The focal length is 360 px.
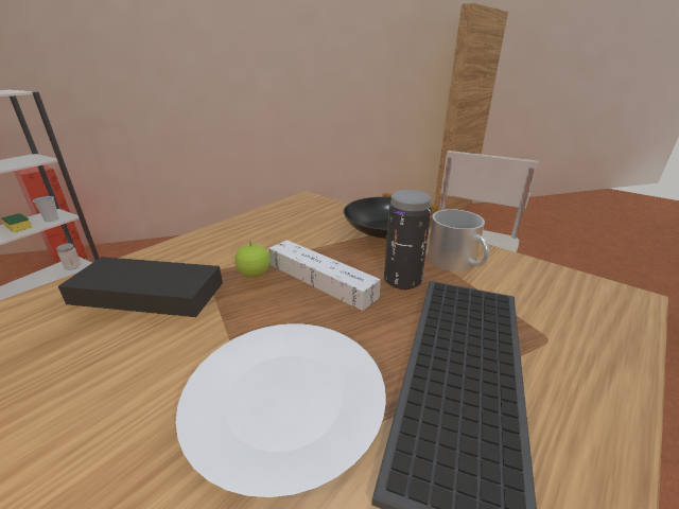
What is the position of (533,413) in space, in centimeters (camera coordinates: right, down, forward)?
(21.0, 17.2, 39.3)

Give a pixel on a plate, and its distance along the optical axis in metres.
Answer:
(280,410), 0.390 metres

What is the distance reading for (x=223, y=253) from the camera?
706 mm

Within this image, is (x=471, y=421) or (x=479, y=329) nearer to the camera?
(x=471, y=421)

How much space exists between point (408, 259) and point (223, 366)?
30.7 centimetres

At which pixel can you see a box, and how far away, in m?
(143, 286), 0.542 m

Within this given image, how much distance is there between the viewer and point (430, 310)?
524 mm

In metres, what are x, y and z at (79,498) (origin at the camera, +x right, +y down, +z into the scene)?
(-0.228, 0.214, 0.316)

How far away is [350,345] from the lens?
462 mm

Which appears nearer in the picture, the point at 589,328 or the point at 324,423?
the point at 324,423

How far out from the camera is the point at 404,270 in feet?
1.886

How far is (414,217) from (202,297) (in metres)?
0.339

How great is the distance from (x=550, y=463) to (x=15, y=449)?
0.519 metres

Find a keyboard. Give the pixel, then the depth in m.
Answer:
(460, 410), 0.379 m

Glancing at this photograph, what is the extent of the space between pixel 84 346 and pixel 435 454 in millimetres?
457

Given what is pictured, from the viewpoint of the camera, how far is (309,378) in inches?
16.92

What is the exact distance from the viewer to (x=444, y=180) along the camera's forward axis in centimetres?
190.0

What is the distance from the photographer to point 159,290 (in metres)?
0.535

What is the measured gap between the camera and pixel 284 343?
47.3 cm

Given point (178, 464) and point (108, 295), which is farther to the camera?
point (108, 295)

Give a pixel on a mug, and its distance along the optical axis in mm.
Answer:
(456, 242), 624 mm
